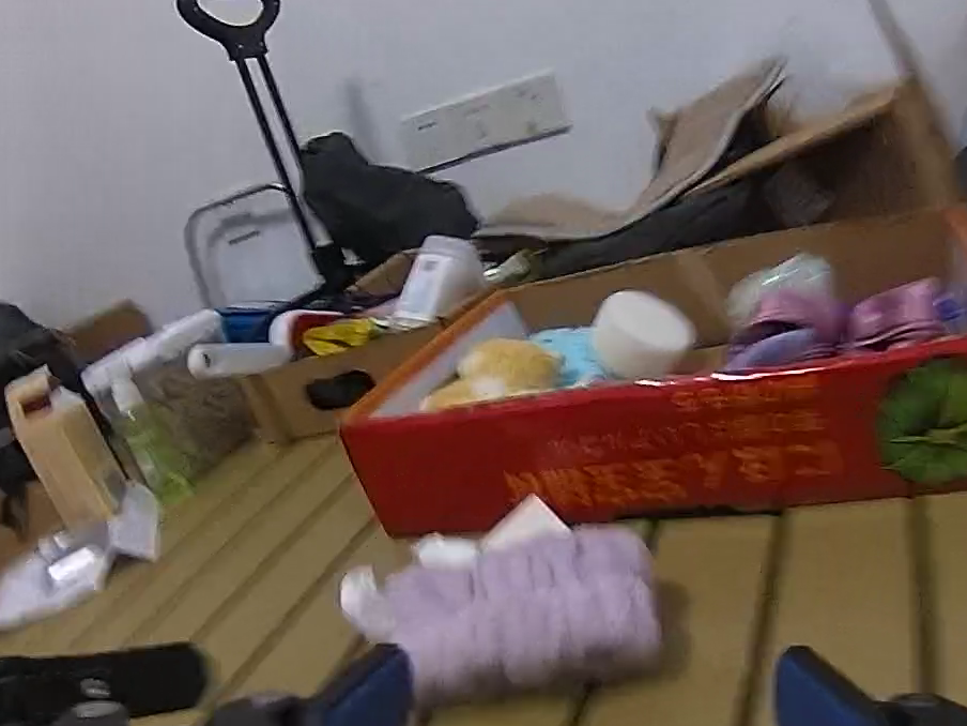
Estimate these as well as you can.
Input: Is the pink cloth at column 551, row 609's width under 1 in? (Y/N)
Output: N
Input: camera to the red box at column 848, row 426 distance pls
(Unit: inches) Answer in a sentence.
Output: The red box at column 848, row 426 is at a depth of 12.0 in.
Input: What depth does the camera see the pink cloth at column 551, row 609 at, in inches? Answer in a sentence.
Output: In camera coordinates, the pink cloth at column 551, row 609 has a depth of 10.4 in.
